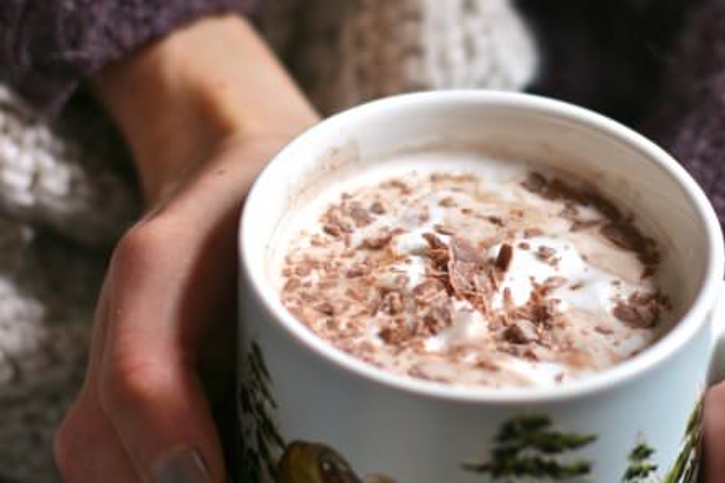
**If you measured the hot chocolate drink with a tape, what would you get along its longest side? Roughly is fine.**
7 centimeters or so.

**length the mug rim please
Roughly is fine.**
8 centimeters end to end.

**How much distance separates the camera from the hot chocolate drink? Roughly is fine.**
37 centimeters from the camera.

**How much distance separates the camera from the mug rim? Roughly is fine.**
It's about 34 centimeters away.

